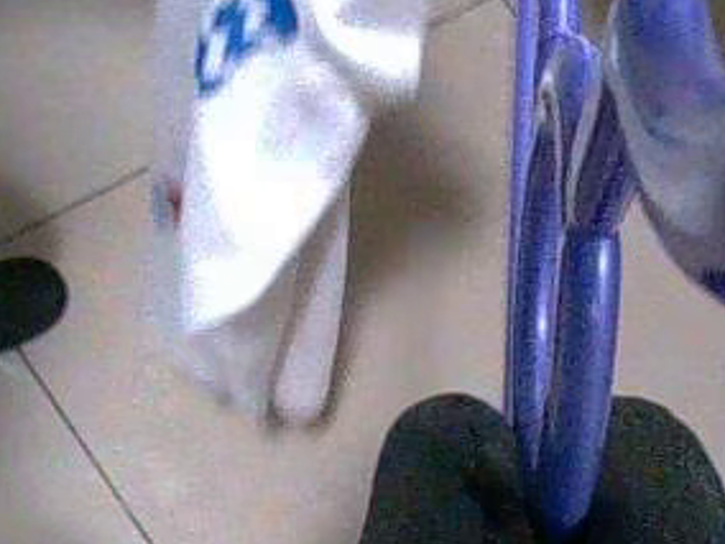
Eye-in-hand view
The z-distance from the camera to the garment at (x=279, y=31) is 44.0 cm.
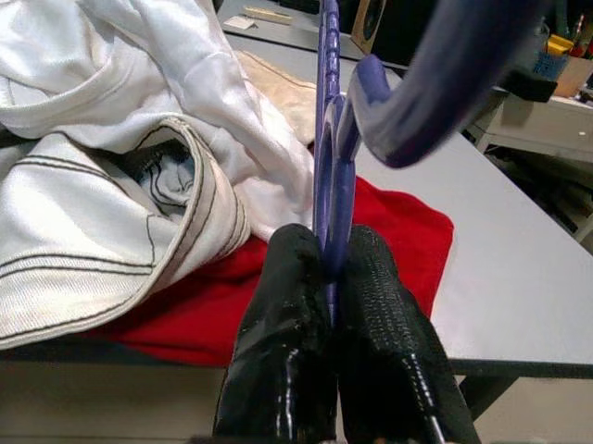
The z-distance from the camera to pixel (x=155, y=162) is 22.6 cm.
